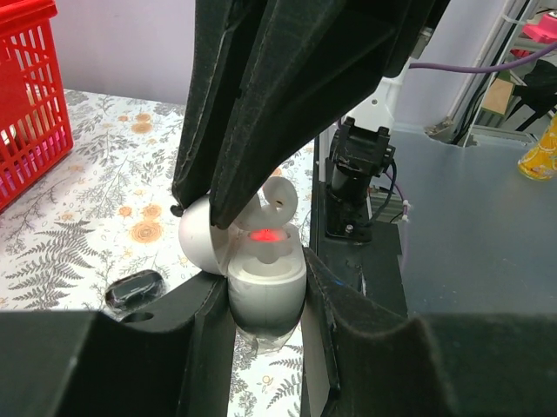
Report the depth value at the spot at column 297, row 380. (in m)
I'd estimate 0.363 m.
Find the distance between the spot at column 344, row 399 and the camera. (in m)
The spot at column 344, row 399 sits about 0.062 m away.
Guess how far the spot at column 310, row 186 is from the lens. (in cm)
The spot at column 310, row 186 sits about 59.6 cm away.
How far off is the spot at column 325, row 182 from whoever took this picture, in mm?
Estimated at 598 mm.
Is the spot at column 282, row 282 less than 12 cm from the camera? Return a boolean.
True
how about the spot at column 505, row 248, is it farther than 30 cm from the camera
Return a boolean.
True
